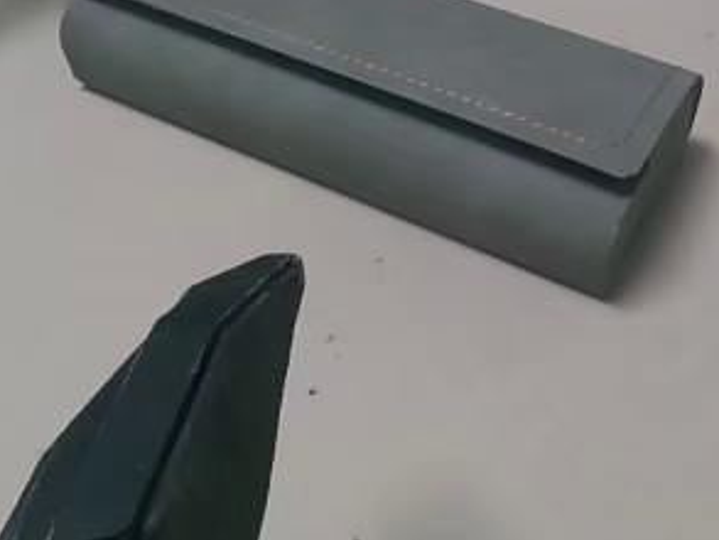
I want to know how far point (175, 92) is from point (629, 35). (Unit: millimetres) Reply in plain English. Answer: Close to 126 millimetres.
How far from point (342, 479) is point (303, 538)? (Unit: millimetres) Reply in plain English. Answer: About 13 millimetres apart.
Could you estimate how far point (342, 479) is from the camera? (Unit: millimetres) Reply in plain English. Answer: 178 millimetres or so.
